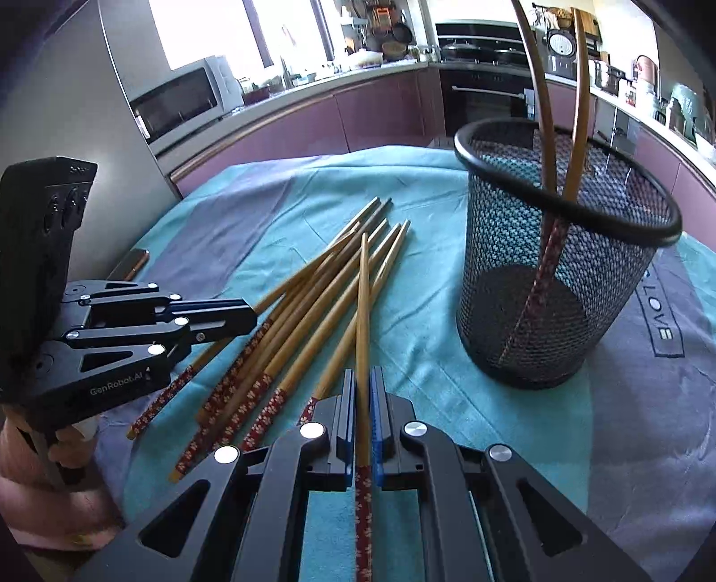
Question: Let me know the depth of the point at <474, 188>. Use centimetres. No need to be exact. Number only.
Answer: 8

Question: Is the point at <431, 261> in excess of 10 cm from the lens? Return a boolean.
Answer: true

Question: In terms of depth, which comes first from the camera: the point at <449, 153> or the point at <300, 332>?
Answer: point at <300, 332>

Question: If I'm looking through this camera, how far away is the point at <162, 239>, in centimetres? No need to be exact. Number only.
Answer: 30

Question: What distance separates the point at <193, 423> from the camera, in centimetres? No need to be exact. Number only.
Answer: 13

Question: Camera-to-point at <201, 258> range, in centimetres? No need to be exact. Number only.
Answer: 24

